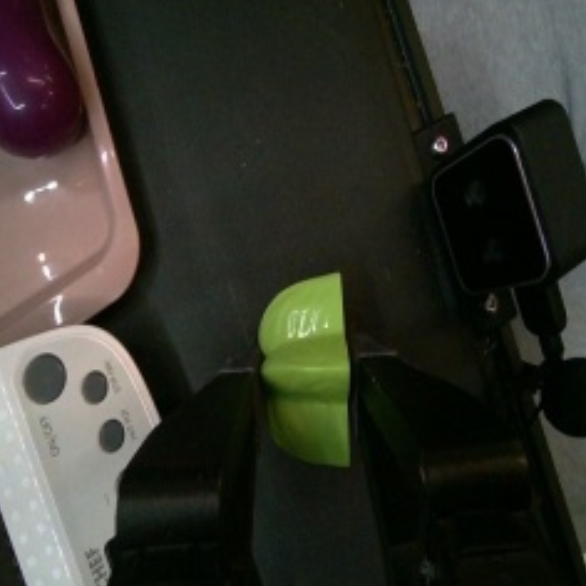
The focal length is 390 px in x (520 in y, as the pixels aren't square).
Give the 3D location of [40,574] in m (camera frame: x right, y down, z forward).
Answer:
(-0.084, 0.071, 0.129)

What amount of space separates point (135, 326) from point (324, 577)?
123 mm

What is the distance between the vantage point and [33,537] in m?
0.129

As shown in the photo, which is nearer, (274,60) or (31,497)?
(31,497)

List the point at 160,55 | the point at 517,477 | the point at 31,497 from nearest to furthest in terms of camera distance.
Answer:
the point at 517,477
the point at 31,497
the point at 160,55

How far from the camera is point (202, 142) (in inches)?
6.94

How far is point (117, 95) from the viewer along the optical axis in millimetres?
165

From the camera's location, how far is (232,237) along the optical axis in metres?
0.177

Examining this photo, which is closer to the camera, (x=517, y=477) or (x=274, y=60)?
(x=517, y=477)

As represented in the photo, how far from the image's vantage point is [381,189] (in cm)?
18.4

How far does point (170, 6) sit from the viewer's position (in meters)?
0.174

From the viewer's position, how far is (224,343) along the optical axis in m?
0.174

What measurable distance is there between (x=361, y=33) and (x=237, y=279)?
0.347 feet

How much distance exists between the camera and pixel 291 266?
0.179 meters

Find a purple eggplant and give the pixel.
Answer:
[26, 70]

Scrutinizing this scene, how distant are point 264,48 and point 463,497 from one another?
16.4 centimetres

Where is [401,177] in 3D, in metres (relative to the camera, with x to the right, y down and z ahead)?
(0.051, -0.041, 0.185)

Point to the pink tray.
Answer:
(38, 256)

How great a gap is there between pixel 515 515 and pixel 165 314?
14.1 cm
